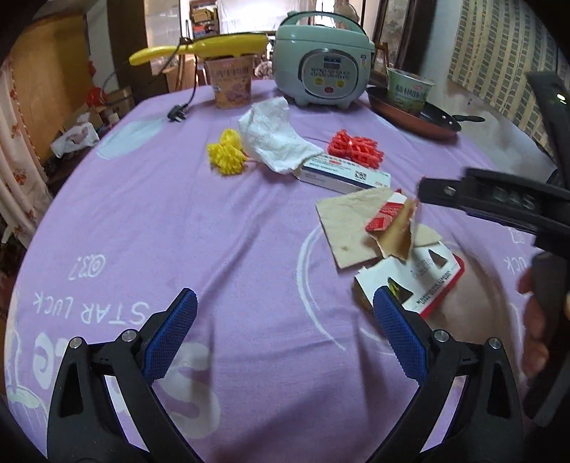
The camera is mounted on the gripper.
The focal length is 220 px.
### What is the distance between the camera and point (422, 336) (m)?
0.067

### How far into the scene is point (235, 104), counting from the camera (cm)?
39.5

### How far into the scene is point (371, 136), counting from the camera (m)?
0.331

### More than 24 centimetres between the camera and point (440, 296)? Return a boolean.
False

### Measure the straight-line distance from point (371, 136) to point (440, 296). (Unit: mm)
289

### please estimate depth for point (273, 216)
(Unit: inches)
8.1

